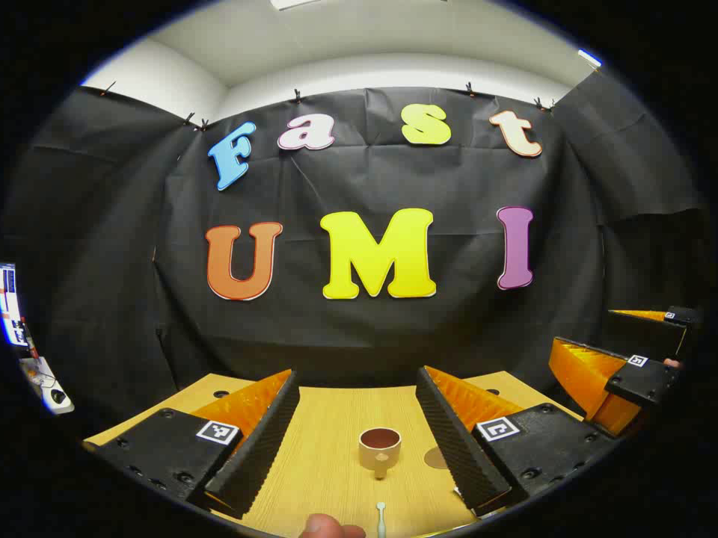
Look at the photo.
closest between the cup at (380, 446) and the surface at (291, 299) = The cup at (380, 446).
closest between the surface at (434, 411) and the surface at (244, 175) = The surface at (434, 411).
closest between the surface at (318, 329) and the worktop at (333, 448) = The worktop at (333, 448).
the surface at (169, 253) range from camera = 63 centimetres.
measured depth of the surface at (457, 373) = 65 centimetres.
the surface at (536, 229) z distance from camera = 63 centimetres.
the worktop at (333, 448) → the cup at (380, 446) length = 12 centimetres.
